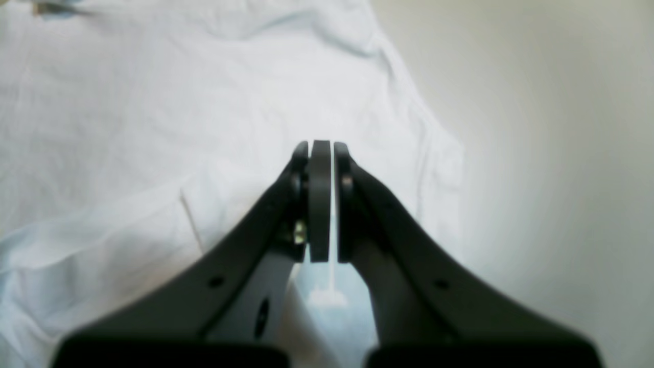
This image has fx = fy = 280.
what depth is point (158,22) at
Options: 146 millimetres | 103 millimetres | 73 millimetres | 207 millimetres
207 millimetres

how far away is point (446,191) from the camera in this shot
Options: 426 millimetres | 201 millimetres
201 millimetres

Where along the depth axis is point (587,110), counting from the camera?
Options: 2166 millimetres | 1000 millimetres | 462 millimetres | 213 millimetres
213 millimetres

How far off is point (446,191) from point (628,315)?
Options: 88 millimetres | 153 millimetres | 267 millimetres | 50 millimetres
153 millimetres

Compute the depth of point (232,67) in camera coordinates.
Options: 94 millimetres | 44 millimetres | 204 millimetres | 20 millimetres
204 millimetres

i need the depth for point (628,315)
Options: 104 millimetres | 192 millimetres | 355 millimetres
192 millimetres

